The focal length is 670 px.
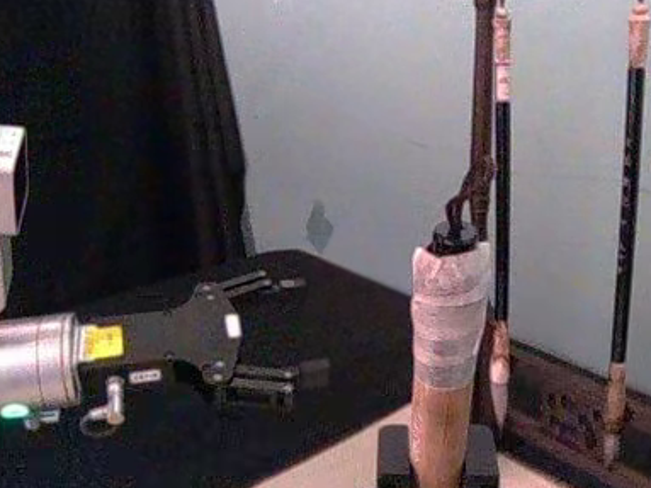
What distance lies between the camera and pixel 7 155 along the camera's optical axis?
32.8 centimetres

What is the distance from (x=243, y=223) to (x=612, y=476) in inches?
31.49

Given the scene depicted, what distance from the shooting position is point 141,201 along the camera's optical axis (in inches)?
39.97

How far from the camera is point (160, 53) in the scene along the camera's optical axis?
989mm

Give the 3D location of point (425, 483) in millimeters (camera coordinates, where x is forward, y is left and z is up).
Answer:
(143, -22, -52)

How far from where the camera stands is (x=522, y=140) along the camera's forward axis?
0.589 meters

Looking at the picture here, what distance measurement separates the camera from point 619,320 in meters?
0.332

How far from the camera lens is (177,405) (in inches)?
24.23

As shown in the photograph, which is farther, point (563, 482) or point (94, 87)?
point (94, 87)

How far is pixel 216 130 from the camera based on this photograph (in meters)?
1.027

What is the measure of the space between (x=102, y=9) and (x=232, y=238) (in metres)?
0.376

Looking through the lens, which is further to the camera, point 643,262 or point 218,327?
point 643,262

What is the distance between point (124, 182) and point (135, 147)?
0.175 feet

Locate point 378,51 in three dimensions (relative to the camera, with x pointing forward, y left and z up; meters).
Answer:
(0.728, -0.059, 0.211)

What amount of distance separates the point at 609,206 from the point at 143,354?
0.374 meters

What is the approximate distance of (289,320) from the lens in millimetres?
753

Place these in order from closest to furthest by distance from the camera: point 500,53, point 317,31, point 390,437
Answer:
point 390,437
point 500,53
point 317,31

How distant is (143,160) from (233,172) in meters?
0.132

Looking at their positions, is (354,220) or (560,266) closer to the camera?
(560,266)

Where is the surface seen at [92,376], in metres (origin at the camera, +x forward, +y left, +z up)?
(0.413, 0.136, -0.078)

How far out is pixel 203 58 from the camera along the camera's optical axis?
99.8cm

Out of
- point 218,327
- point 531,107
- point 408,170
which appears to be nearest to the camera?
point 218,327

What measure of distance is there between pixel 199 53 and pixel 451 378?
943mm
